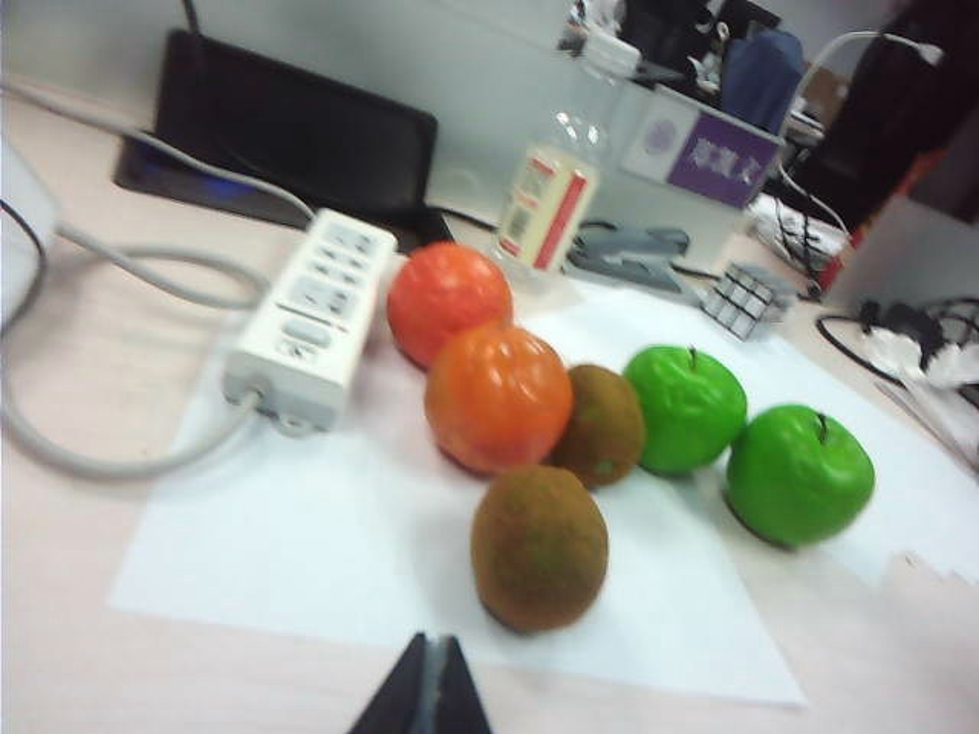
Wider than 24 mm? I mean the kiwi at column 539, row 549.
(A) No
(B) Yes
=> B
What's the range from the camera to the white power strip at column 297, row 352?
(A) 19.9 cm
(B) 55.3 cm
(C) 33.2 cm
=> C
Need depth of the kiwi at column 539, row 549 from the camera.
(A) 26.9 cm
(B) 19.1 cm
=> A
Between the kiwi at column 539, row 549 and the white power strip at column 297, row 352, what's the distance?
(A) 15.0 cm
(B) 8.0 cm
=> A
